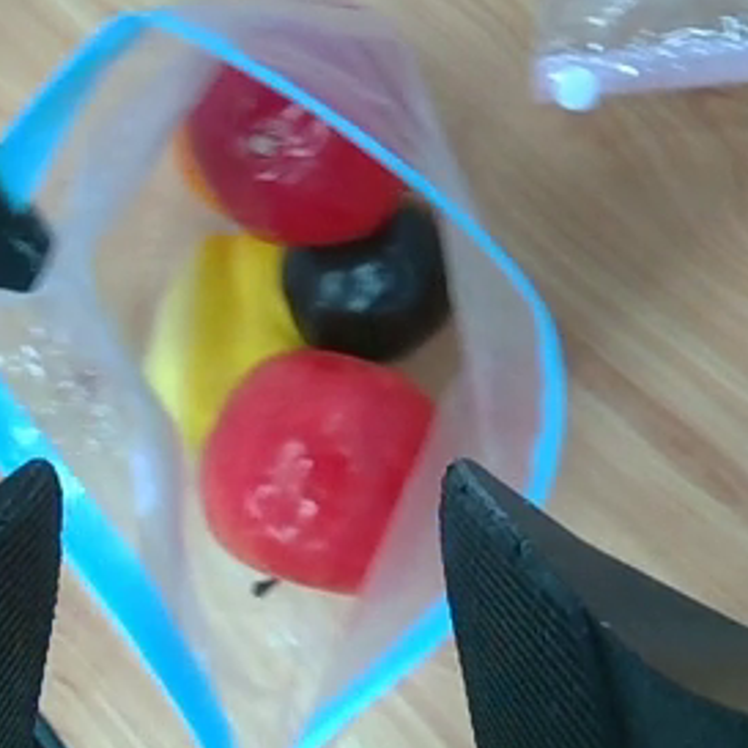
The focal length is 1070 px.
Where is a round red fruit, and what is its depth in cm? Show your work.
Location: (316, 439)
Edges: (260, 568), (352, 357)
Size in the image = sqrt((352 - 260)^2 + (568 - 357)^2) = 230 px
Actual size ≈ 7.1 cm
Distance = focal length * actual size / size in the image = 1070 * 7.1 / 230 = 33.0 cm
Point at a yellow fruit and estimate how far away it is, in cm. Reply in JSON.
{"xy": [226, 319], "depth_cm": 39.9}
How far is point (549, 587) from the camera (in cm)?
9.7
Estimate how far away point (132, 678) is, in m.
0.450
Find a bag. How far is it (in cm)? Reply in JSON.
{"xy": [61, 374], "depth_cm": 25.6}
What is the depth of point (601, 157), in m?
0.417
